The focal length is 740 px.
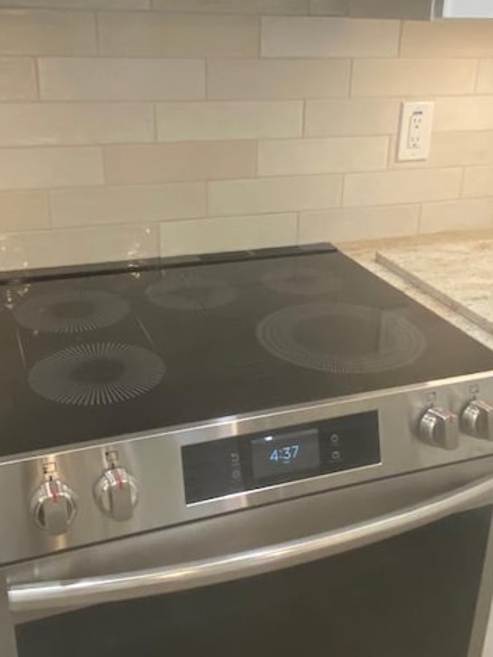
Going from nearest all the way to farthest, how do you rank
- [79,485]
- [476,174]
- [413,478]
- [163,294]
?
[79,485] → [413,478] → [163,294] → [476,174]

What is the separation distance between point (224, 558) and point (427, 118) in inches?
41.0

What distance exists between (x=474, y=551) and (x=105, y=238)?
86 cm

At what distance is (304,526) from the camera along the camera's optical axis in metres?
0.98

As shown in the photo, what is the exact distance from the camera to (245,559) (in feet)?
3.09

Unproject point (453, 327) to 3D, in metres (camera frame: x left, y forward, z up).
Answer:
(-0.34, 1.21, 0.00)

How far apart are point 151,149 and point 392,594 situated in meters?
0.89

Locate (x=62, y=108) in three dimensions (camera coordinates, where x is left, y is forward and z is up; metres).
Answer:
(0.33, 1.32, 0.39)

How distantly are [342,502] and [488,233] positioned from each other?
929mm

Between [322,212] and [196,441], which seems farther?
[322,212]

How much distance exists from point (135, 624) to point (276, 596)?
0.20 m

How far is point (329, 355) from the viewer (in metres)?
1.10

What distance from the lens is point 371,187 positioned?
1.58 meters

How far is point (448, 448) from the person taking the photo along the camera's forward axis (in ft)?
3.37

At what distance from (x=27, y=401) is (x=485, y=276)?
0.88m

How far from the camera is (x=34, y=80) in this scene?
128 cm

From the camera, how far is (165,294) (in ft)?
4.37

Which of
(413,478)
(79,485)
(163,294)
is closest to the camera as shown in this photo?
(79,485)

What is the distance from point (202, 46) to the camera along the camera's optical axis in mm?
1359

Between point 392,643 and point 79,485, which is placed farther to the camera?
point 392,643

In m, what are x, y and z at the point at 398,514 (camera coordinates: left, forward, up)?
(-0.21, 1.01, -0.26)

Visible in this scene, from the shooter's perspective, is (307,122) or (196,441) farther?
(307,122)

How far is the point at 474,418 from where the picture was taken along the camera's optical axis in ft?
3.37
